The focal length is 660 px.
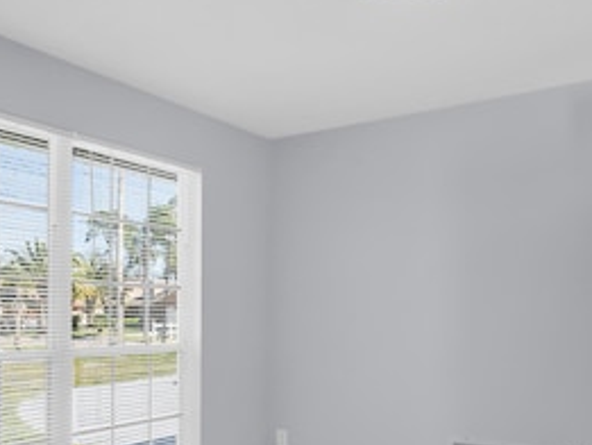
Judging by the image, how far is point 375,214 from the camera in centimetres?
430

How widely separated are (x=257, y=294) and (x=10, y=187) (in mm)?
2006

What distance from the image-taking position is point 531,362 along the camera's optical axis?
374 centimetres

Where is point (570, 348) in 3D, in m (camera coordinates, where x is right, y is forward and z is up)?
(1.43, 3.65, -0.69)

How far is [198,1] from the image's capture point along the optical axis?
107 inches

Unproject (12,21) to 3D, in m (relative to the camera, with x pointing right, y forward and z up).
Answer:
(-1.20, 2.79, 0.83)

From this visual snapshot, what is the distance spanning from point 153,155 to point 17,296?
3.98ft

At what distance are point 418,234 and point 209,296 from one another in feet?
4.34

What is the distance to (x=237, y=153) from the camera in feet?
14.5

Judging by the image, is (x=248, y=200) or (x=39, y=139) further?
(x=248, y=200)

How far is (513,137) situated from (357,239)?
1059mm

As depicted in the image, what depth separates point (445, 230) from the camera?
160 inches

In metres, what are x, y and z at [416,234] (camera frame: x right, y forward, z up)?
(0.70, 4.16, -0.10)

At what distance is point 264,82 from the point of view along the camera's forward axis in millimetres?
3646

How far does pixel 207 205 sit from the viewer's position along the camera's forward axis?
412 centimetres

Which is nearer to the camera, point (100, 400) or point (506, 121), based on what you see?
point (100, 400)

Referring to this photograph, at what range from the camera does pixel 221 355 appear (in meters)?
4.11

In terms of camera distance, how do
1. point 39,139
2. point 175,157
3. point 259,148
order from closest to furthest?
point 39,139, point 175,157, point 259,148

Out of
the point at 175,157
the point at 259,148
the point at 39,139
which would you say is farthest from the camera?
the point at 259,148

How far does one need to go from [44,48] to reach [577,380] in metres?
3.16

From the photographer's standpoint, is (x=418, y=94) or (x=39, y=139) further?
(x=418, y=94)

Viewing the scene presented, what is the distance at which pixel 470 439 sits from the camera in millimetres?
3821

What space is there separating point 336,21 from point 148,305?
70.8 inches
